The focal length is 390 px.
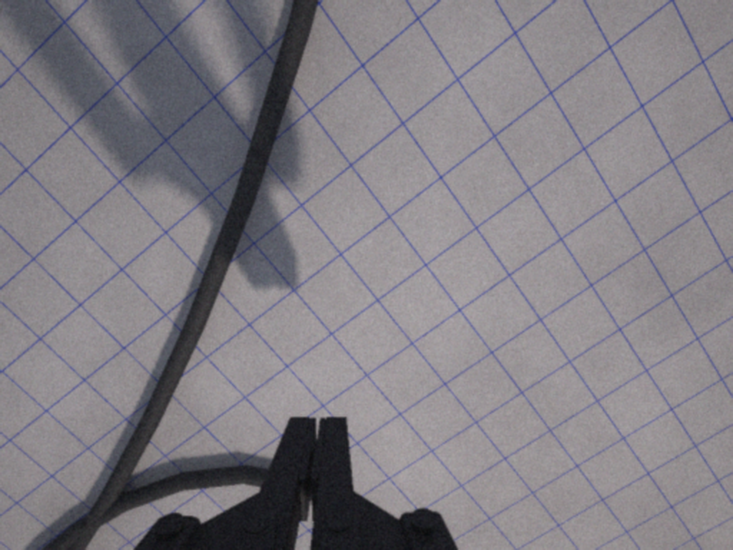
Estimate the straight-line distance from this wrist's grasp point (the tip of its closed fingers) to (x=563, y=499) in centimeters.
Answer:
11.6

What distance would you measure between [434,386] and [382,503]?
0.056 m

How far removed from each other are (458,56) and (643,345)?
11.9 centimetres

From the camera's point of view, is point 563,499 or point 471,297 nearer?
point 471,297

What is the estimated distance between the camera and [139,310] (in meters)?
0.137

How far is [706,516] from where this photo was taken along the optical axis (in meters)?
0.162

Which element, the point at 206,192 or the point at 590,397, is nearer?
the point at 206,192

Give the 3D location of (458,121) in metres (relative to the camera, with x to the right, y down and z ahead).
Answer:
(0.029, -0.048, 0.122)

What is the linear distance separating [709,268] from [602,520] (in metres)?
0.108

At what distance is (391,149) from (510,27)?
0.049m

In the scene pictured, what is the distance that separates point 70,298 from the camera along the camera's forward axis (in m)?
0.135

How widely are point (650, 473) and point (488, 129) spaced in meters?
0.148

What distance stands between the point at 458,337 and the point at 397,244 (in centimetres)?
4.1

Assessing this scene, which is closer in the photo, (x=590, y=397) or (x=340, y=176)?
(x=340, y=176)

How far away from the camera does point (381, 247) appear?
0.132 metres

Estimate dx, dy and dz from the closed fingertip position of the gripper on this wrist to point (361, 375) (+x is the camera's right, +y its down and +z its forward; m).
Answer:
(0.011, -0.007, 0.037)

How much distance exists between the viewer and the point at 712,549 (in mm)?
166

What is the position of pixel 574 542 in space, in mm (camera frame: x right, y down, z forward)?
(87, 111, 165)

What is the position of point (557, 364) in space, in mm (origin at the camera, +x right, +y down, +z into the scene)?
(70, 33, 144)

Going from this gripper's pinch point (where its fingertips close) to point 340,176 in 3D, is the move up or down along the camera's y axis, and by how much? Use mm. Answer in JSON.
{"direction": "up", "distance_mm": 75}

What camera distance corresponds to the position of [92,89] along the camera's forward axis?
119mm

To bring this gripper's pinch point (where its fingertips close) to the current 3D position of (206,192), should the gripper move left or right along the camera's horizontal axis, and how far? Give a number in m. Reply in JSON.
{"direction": "left", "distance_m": 0.038}

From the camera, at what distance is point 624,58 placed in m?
0.118

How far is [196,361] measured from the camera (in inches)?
5.59

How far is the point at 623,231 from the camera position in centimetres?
13.2
